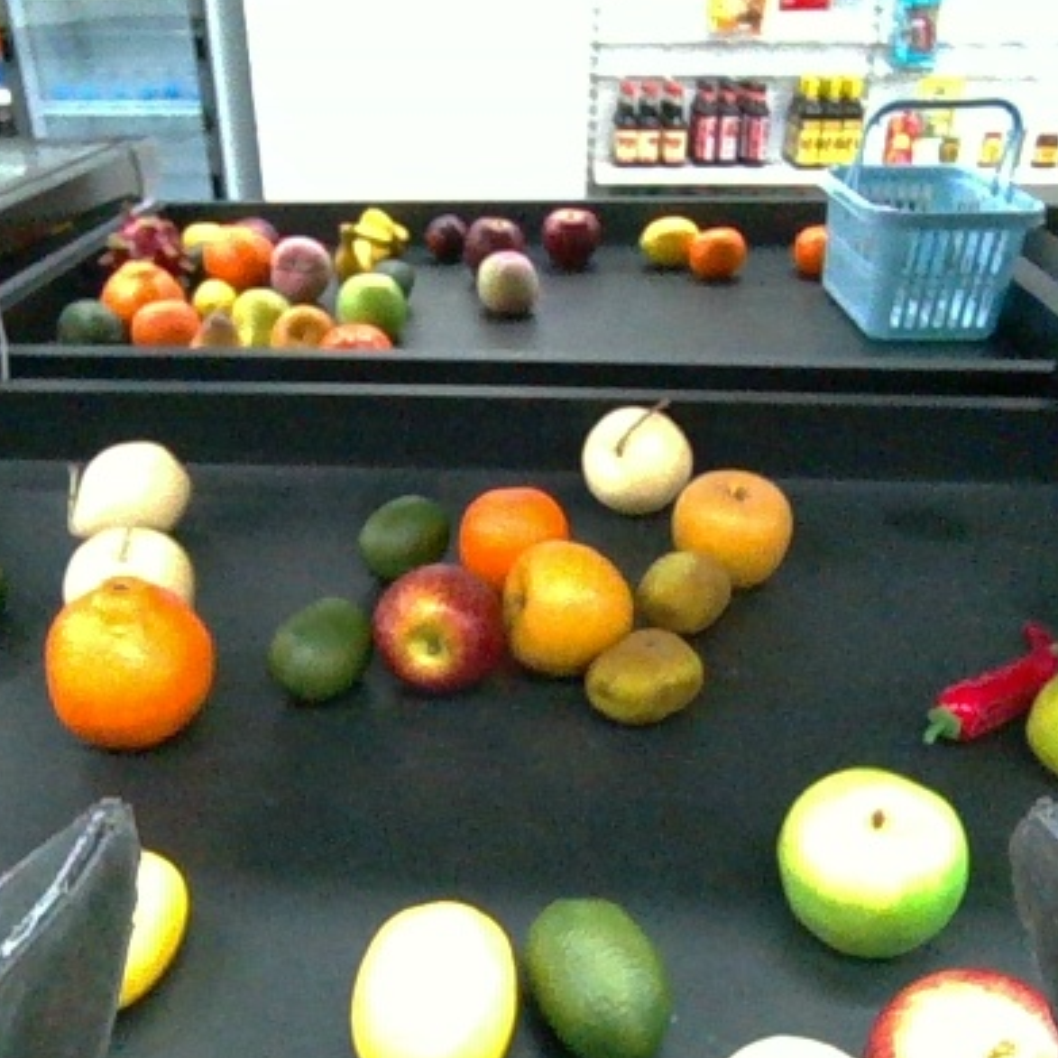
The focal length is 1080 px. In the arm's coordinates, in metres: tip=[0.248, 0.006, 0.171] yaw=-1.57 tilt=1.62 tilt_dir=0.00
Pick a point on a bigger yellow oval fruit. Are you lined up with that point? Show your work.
Bigger yellow oval fruit: at (431, 1005)
Going straight down, the gripper lands: below the image
Gap right in the image: about -0.036 m
Gap up in the image: about 0.235 m
Image right, in the arm's axes = (cos(yaw), sin(yaw)) = (cos(-1.57), sin(-1.57)) = (0.001, -1.000)
Image up, in the arm's axes = (-sin(yaw), cos(yaw)) = (1.000, 0.001)
Move = gap right * image right + gap up * image up = -0.036 * (0.001, -1.000) + 0.235 * (1.000, 0.001) = (0.235, 0.036) m
Goal = tip + move = (0.248, 0.006) + (0.235, 0.036) = (0.483, 0.042) m
Length of the move = sqrt(0.235^2 + 0.036^2) = 0.238 m
Lined up (within 0.02 m)? 0.238 >= 0.02, so no
